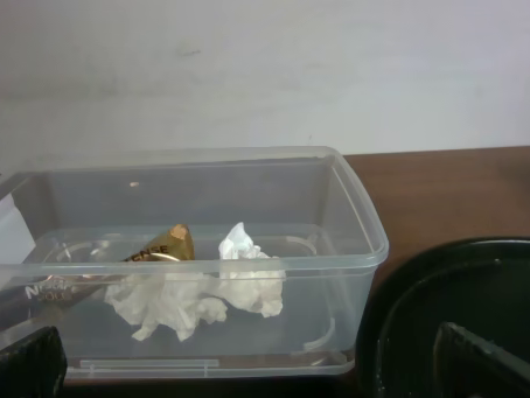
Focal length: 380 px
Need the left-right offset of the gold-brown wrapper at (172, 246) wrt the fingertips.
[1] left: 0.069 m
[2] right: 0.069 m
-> 1
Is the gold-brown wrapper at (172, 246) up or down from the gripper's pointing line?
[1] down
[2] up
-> 1
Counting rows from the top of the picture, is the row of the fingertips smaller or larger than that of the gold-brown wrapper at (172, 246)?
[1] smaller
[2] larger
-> 2
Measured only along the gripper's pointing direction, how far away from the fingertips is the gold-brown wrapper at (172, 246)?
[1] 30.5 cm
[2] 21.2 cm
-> 2
